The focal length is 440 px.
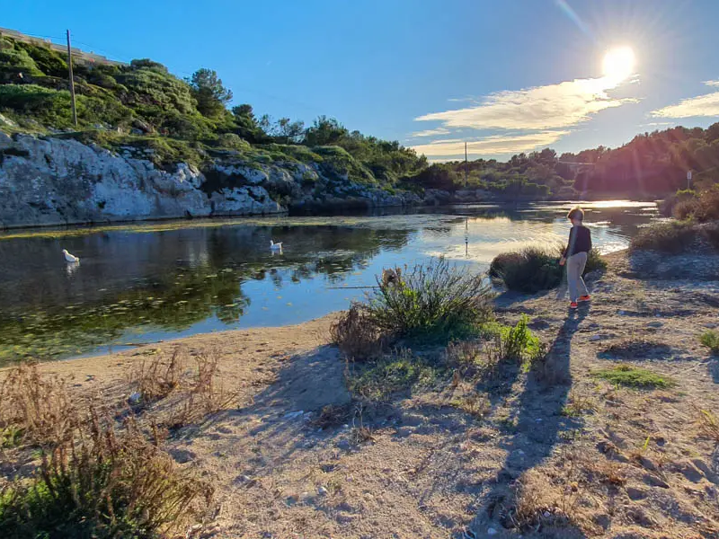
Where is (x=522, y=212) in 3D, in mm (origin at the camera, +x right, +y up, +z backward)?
(16572, 5798, -44032)

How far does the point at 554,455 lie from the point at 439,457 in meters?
0.91

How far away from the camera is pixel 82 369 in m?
6.75

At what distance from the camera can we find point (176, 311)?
36.2 ft

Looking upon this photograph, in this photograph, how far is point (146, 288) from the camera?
43.8ft

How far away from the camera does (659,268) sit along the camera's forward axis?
35.6 feet

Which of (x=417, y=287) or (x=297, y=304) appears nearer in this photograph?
(x=417, y=287)

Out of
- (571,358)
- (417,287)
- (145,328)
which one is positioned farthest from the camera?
(145,328)

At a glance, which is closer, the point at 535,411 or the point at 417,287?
the point at 535,411

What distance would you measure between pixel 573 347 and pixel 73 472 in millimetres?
5856

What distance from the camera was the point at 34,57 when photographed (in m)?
70.6

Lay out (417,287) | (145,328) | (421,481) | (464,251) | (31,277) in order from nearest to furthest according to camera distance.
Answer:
1. (421,481)
2. (417,287)
3. (145,328)
4. (31,277)
5. (464,251)

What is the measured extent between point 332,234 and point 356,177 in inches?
1746

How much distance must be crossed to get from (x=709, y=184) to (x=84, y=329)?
38938 mm

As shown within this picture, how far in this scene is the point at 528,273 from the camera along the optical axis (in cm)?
1112

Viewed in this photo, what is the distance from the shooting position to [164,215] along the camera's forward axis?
42302mm

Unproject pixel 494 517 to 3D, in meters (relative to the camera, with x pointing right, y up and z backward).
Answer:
(0.89, -1.63, -2.85)

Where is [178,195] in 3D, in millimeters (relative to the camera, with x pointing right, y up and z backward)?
(-17666, 7255, -43341)

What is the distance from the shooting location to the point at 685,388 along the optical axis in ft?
14.7

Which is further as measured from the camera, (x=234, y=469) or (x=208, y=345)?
(x=208, y=345)

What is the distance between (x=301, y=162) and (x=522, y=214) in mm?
33803

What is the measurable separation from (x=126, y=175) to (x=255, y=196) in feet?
42.1

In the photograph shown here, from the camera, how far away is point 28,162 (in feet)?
117
